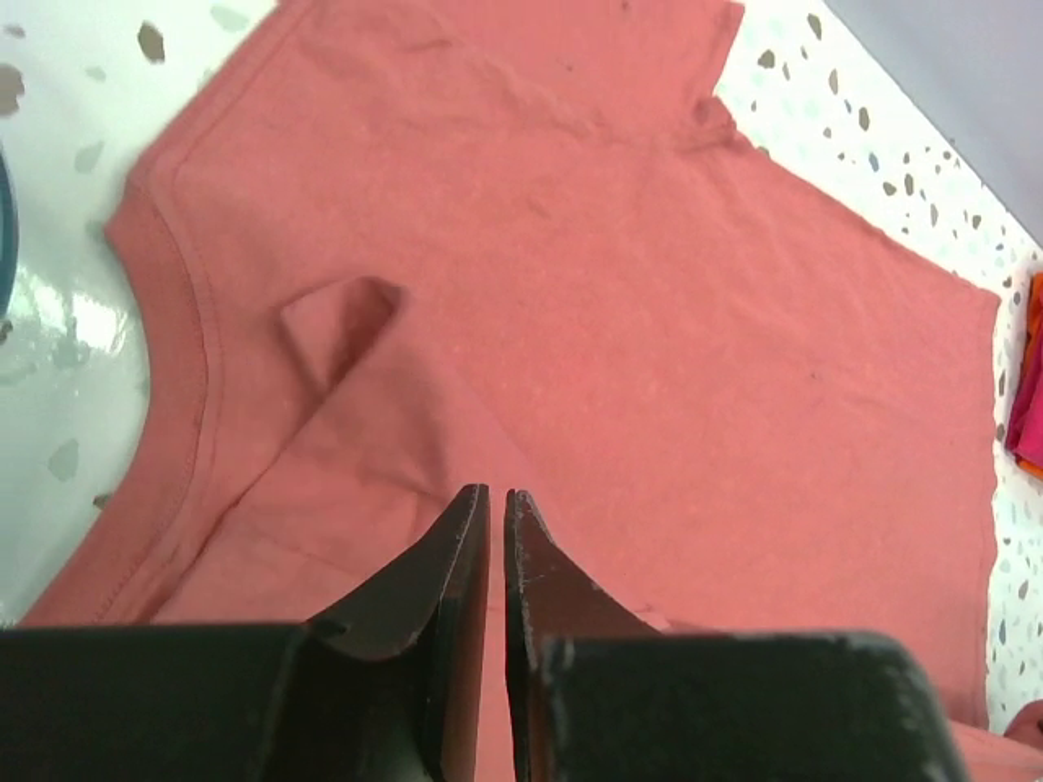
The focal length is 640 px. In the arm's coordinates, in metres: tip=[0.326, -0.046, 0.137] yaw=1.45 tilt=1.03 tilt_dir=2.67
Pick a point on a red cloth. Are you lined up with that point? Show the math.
Red cloth: pixel (429, 267)
Spot straight below the gripper: (349, 482)
Offset right in the picture ≈ 0.032 m
Offset up in the picture ≈ 0.093 m
Picture right, in the arm's axes = (cos(yaw), sin(yaw)) = (cos(1.45), sin(1.45)) = (0.121, 0.993)
Picture up, in the arm's axes = (-sin(yaw), cos(yaw)) = (-0.993, 0.121)
Move = offset right * picture right + offset up * picture up = 0.032 * (0.121, 0.993) + 0.093 * (-0.993, 0.121) = (-0.088, 0.043) m
Goal = tip + move = (0.326, -0.046) + (-0.088, 0.043) = (0.238, -0.003) m
Distance to move = sqrt((-0.088)^2 + 0.043^2) = 0.098 m
Lined up (within 0.02 m)? 0.098 >= 0.02, so no
